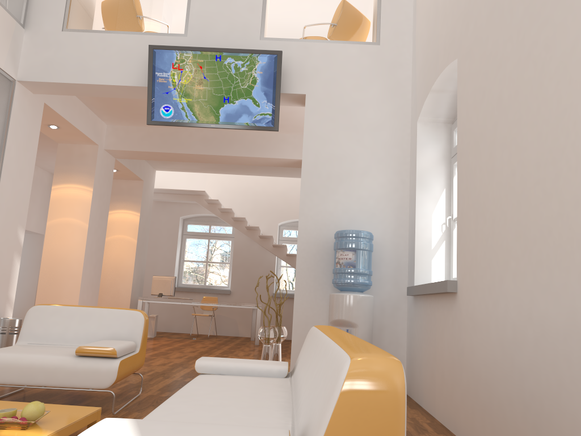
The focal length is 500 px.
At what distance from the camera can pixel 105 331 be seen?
12.6 ft

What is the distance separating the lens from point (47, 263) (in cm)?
740

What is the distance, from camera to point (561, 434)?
6.46 ft

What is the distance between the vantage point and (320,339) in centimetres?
216

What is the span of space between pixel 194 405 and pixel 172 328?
9.76 metres

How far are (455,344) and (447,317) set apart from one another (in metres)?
0.26

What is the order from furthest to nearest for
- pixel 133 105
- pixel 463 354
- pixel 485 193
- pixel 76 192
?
1. pixel 76 192
2. pixel 133 105
3. pixel 463 354
4. pixel 485 193

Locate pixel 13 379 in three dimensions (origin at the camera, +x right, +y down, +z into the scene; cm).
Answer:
(-175, 102, 318)

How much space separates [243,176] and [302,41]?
258 inches

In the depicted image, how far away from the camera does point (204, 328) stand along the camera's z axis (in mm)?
11258

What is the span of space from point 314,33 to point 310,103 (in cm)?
82

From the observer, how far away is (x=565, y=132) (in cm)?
207

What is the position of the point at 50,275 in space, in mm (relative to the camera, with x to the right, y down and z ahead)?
(-3516, 843, 7363)

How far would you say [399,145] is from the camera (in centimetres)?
525

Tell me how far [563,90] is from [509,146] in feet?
1.83

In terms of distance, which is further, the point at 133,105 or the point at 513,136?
the point at 133,105

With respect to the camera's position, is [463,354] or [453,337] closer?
[463,354]

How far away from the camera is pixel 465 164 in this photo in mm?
3364

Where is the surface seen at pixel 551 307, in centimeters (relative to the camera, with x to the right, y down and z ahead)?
(109, 38, 210)

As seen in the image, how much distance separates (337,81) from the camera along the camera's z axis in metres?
5.39

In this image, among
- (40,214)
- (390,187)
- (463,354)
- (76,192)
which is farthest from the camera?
(40,214)

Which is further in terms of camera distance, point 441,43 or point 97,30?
point 97,30

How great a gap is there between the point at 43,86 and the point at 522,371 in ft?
17.9
